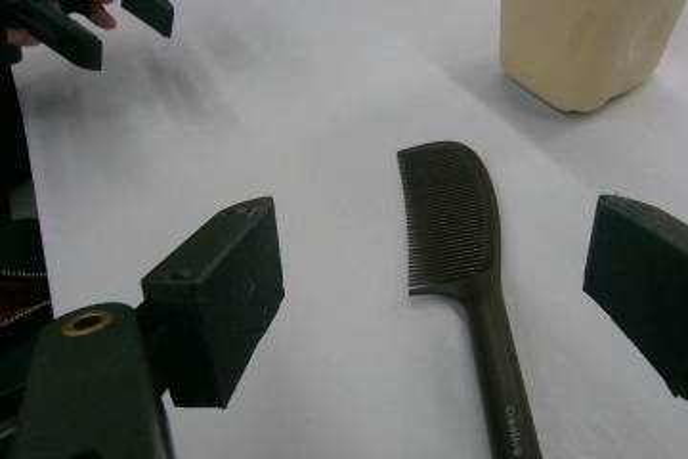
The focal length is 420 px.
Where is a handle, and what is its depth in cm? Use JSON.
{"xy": [511, 425], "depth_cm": 15.6}
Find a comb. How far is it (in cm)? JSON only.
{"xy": [451, 205], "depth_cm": 23.1}
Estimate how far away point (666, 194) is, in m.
0.22
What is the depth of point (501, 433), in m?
0.16
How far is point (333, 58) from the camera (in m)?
0.34
